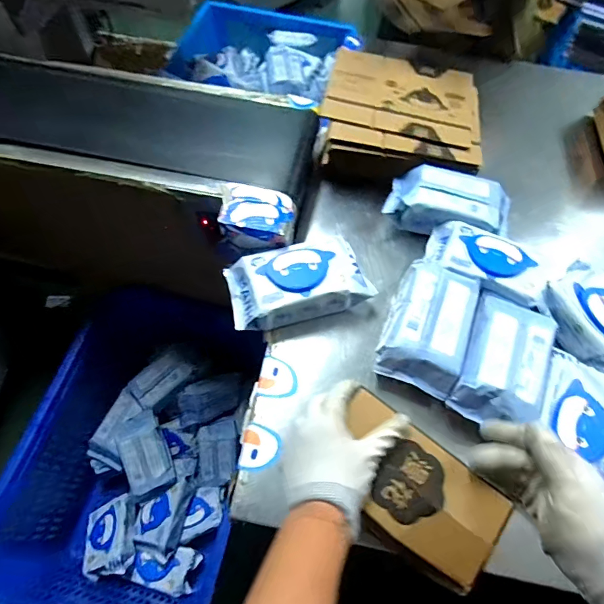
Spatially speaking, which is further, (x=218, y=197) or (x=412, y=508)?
(x=218, y=197)

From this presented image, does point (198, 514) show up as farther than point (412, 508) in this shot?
Yes

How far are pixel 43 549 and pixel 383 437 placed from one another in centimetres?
104.2

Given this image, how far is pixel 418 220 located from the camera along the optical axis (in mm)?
718

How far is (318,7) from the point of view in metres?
2.161

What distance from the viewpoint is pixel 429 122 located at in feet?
2.493

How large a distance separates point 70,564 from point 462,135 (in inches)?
51.72

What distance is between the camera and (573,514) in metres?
0.336

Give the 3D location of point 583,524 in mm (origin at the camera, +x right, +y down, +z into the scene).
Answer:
(226, 179, 331)

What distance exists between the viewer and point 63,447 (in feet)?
3.405

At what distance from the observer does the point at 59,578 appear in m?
0.955

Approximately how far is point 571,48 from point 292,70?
1013 millimetres

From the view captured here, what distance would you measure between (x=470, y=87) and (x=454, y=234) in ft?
1.140

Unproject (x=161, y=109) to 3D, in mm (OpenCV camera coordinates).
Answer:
(-255, -350, 748)

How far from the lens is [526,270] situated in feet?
2.118

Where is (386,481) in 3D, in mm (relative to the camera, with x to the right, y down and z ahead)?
(84, 178, 408)

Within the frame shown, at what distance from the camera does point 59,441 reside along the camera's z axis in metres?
1.024

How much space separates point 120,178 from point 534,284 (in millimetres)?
686

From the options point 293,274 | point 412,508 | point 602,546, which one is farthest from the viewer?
point 293,274

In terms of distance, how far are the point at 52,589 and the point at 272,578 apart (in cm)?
88.8

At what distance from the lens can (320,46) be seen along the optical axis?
4.685 feet

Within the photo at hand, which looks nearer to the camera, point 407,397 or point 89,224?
point 407,397

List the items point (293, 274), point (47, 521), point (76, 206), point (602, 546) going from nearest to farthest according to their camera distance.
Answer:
1. point (602, 546)
2. point (293, 274)
3. point (47, 521)
4. point (76, 206)
